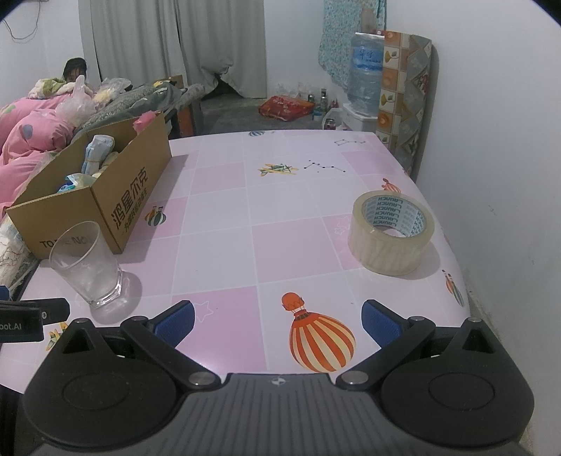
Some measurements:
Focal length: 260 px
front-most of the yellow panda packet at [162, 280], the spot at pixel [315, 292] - No yellow panda packet in this image.
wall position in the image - [498, 175]
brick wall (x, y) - Not in the image.
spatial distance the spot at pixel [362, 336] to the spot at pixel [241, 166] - 14.4 inches.
